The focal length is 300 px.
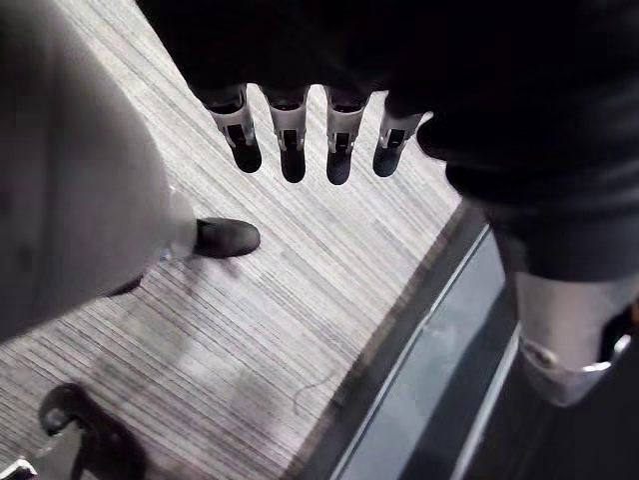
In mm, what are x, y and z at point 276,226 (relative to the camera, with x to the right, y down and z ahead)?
(-100, -43, 572)

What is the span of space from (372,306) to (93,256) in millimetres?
531

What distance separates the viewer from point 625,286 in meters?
0.070

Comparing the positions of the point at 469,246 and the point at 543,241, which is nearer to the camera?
the point at 543,241

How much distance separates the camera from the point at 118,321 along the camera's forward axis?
0.476 metres

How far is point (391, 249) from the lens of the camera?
0.655 meters

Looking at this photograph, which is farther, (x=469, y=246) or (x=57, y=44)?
(x=469, y=246)

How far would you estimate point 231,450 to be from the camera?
51.1 centimetres

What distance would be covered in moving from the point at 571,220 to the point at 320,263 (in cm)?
53.9

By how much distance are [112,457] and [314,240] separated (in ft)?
1.514

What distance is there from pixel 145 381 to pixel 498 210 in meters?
0.568

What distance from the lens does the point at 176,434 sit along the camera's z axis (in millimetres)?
486

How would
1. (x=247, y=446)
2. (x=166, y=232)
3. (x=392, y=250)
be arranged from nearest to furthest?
1. (x=166, y=232)
2. (x=247, y=446)
3. (x=392, y=250)

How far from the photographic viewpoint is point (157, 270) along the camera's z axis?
501mm

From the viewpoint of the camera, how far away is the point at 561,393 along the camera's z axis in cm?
9.9

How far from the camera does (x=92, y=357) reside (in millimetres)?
460

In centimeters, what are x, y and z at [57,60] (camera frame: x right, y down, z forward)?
(-10.8, -7.5, 11.9)

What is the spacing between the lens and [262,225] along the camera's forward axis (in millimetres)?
564

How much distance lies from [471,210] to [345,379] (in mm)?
459

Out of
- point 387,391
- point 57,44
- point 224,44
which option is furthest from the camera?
point 387,391

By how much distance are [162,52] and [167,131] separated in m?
0.136

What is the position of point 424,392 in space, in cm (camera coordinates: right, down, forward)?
(15.9, 23.7, 50.2)

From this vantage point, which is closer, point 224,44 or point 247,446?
point 224,44
